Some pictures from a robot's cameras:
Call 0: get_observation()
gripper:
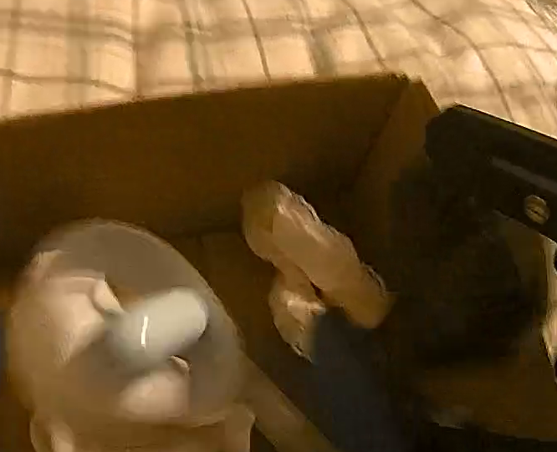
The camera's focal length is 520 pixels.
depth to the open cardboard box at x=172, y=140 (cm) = 20.8
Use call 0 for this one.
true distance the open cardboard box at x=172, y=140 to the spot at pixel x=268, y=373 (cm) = 11.8
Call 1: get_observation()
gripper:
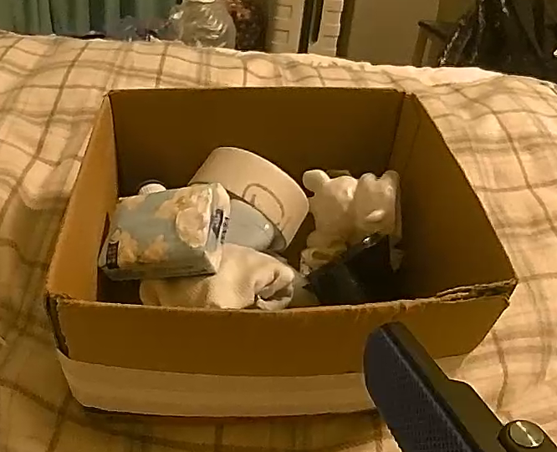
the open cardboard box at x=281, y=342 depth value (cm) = 22.7
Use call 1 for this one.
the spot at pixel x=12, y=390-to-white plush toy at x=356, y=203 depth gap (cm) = 8.9
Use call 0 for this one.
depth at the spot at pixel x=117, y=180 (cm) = 21.5
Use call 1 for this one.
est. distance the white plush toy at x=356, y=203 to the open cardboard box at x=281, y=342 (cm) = 13.6
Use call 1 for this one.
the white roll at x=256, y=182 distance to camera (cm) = 33.0
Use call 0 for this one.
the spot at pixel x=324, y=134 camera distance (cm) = 23.6
